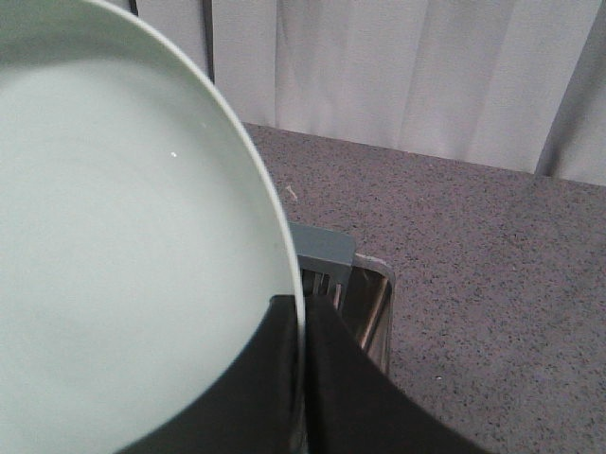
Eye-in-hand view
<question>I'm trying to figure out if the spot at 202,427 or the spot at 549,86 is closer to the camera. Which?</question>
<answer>the spot at 202,427</answer>
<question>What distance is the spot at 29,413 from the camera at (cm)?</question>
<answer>about 16.2 centimeters</answer>
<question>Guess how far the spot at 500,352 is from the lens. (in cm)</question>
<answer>about 34.1 centimeters</answer>
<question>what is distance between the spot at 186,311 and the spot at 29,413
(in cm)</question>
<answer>about 6.7 centimeters</answer>
